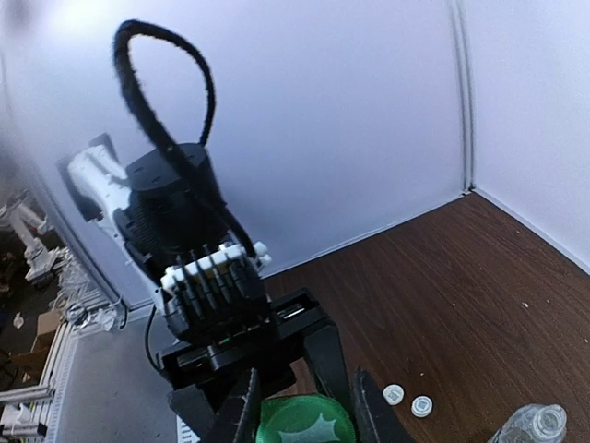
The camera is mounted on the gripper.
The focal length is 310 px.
Would the gripper have to move left or right to meet the bottle? right
how far to the white cap located at (422, 403) from gripper tips in each direction
Use centimeters. Roughly is fine. right by 18cm; down by 31cm; forward by 18cm
